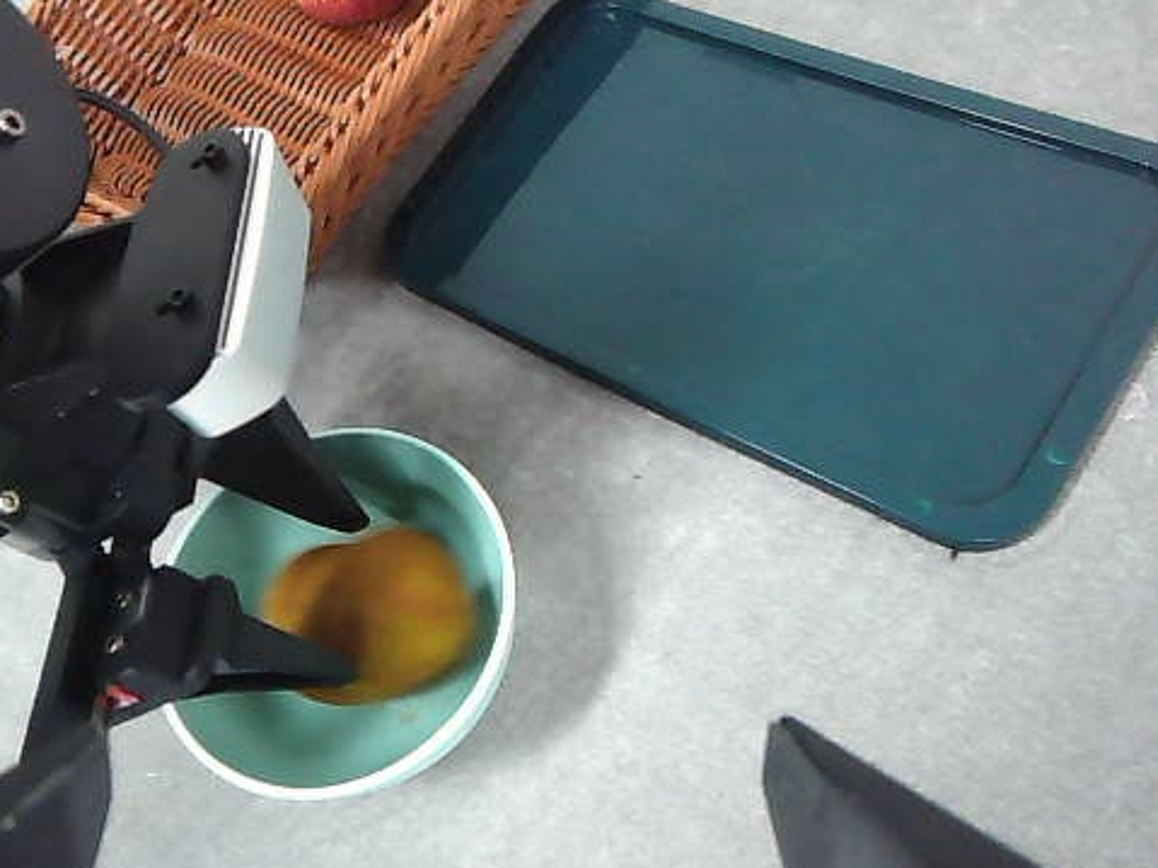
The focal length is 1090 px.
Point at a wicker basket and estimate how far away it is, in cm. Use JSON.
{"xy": [168, 15], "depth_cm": 51.6}
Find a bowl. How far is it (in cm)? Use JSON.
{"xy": [281, 745], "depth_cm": 34.9}
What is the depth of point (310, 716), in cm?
36.4
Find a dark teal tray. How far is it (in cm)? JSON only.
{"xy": [893, 281], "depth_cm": 38.4}
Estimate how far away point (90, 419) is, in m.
0.249
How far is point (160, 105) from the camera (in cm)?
51.4
